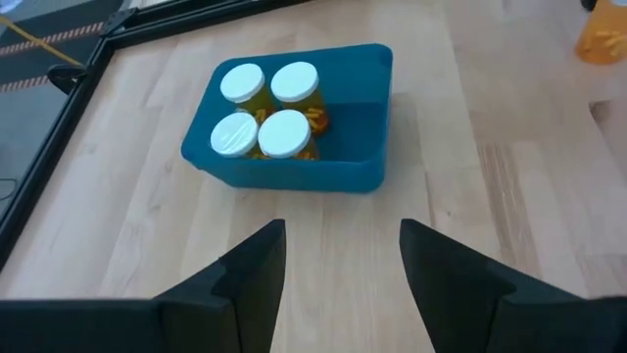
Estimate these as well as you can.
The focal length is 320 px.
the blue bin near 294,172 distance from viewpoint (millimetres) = 262
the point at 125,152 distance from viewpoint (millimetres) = 412
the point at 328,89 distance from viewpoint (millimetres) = 333
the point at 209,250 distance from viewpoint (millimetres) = 307
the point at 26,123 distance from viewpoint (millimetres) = 2167
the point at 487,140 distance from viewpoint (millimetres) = 280
